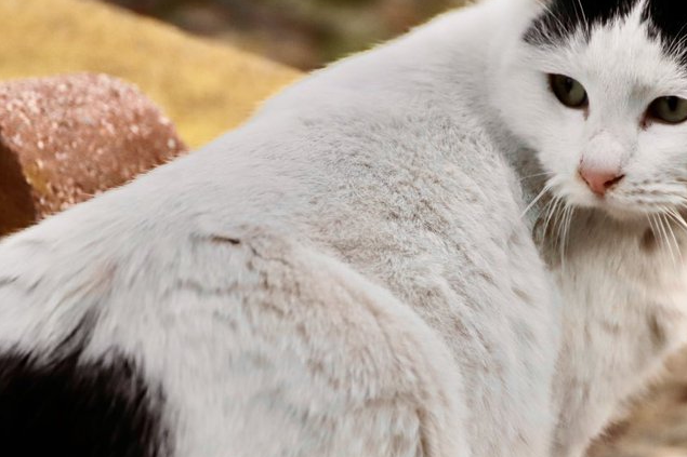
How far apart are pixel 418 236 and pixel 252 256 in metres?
0.26

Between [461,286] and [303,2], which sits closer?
[461,286]

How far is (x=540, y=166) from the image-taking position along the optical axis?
2214 millimetres

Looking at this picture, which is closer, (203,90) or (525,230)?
(525,230)

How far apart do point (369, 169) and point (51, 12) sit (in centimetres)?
197

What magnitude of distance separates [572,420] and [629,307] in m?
0.19

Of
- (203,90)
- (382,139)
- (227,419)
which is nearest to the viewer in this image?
(227,419)

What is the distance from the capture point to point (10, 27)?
367 cm

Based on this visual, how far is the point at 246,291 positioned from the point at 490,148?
1.82 ft

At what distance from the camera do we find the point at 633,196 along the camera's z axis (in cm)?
209

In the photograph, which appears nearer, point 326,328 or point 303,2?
point 326,328

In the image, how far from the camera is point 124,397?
5.64 feet

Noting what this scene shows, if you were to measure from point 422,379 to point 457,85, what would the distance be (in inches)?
23.3

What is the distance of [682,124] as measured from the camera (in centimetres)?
212

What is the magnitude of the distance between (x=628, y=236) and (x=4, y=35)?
1.94 meters

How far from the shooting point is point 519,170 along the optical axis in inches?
87.2

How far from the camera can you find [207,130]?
330 cm

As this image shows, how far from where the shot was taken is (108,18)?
3.77m

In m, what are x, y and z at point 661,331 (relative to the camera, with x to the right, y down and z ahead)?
(0.49, 0.16, 2.29)

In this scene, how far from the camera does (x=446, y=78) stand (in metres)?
2.28

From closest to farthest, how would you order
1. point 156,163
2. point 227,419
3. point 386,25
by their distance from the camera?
point 227,419 < point 156,163 < point 386,25

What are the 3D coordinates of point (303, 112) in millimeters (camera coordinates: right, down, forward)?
(-56, -162, 2109)

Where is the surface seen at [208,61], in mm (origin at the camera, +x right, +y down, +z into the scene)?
(-326, -406, 3650)
